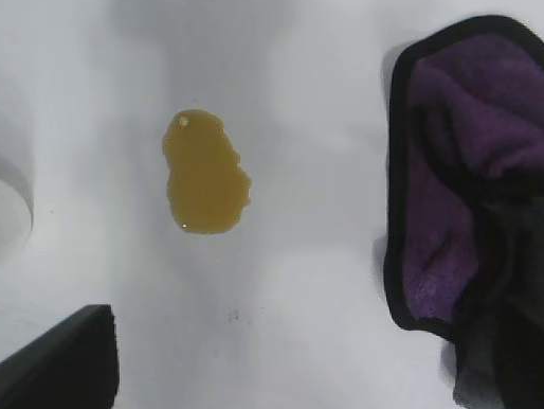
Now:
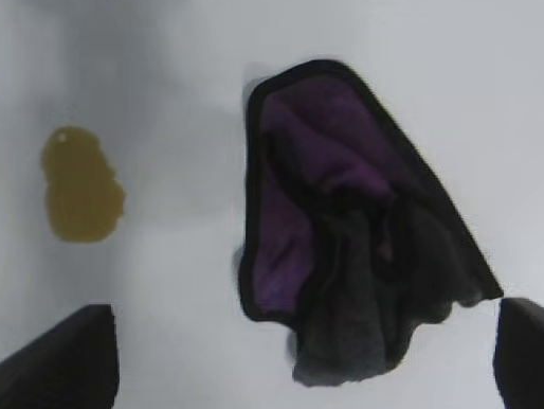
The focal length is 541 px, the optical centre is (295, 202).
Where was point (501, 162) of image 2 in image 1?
out of view
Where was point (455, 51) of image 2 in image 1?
out of view
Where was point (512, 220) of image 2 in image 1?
out of view
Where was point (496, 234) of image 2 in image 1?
out of view
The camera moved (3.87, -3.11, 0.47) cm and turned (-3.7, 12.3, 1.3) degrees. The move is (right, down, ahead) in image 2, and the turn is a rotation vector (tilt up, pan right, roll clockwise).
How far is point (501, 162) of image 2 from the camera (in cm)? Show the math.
Match in image 1: out of view, so can't triangulate
Depth by eye ≈ 26.9 cm
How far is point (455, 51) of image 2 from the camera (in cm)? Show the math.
Match in image 1: out of view, so can't triangulate
Depth by eye ≈ 26.8 cm
